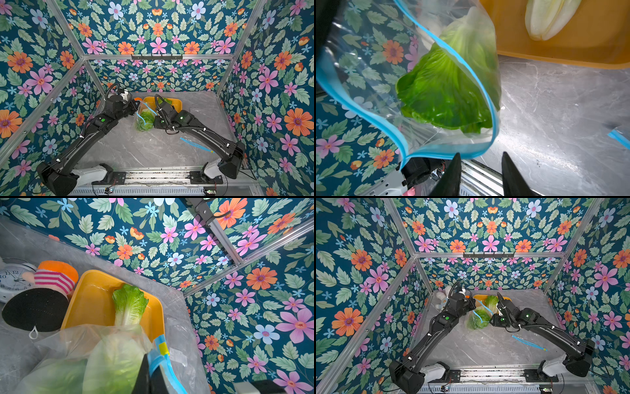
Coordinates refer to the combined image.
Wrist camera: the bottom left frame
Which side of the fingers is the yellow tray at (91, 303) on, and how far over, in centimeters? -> 21.5 cm to the left
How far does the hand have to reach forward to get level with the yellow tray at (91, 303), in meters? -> 0.279 m
